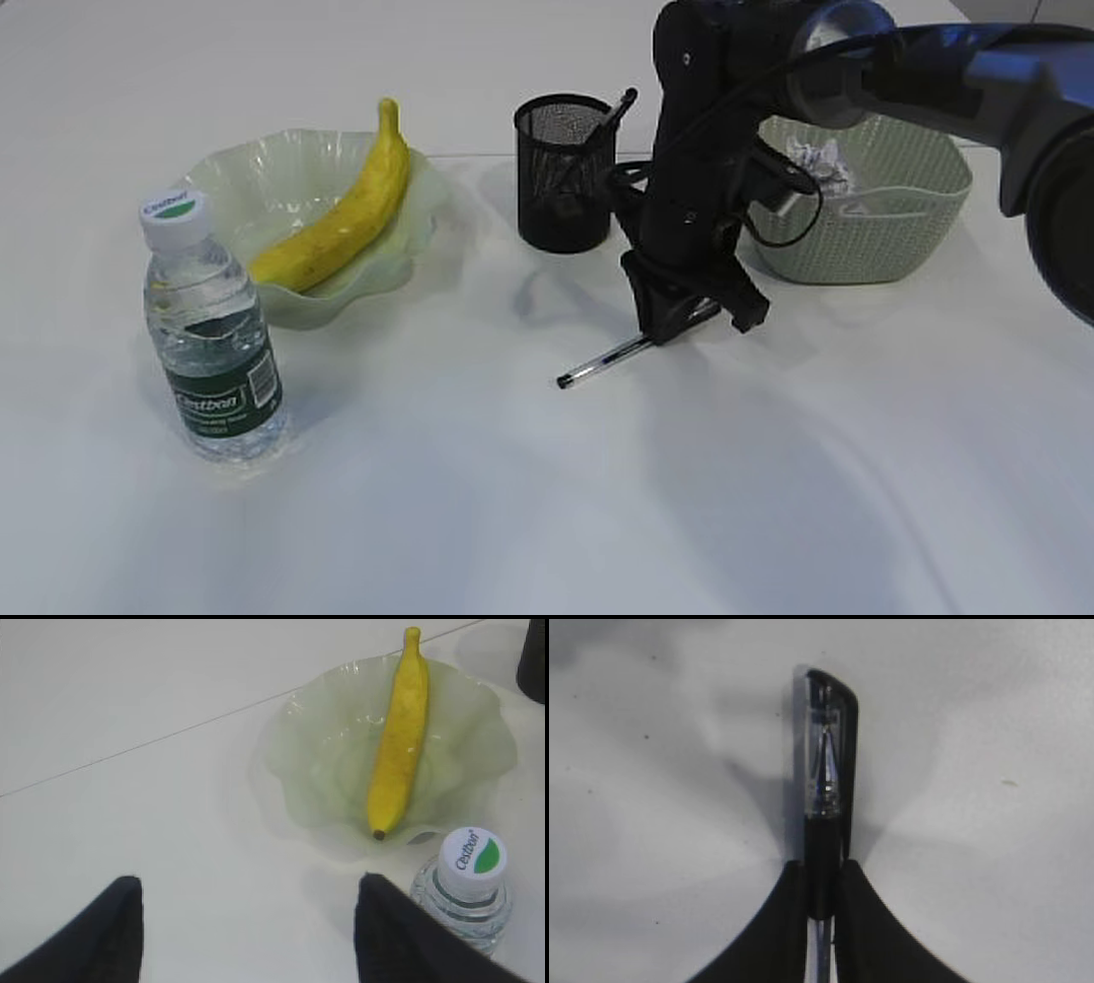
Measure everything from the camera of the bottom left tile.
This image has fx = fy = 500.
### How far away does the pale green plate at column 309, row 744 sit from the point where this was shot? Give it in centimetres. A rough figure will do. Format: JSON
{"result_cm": 52}

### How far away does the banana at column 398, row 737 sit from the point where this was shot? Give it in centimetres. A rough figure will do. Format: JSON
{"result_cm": 48}

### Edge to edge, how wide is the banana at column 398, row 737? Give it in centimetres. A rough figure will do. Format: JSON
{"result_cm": 4}

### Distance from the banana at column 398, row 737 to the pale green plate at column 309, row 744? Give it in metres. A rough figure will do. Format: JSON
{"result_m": 0.09}

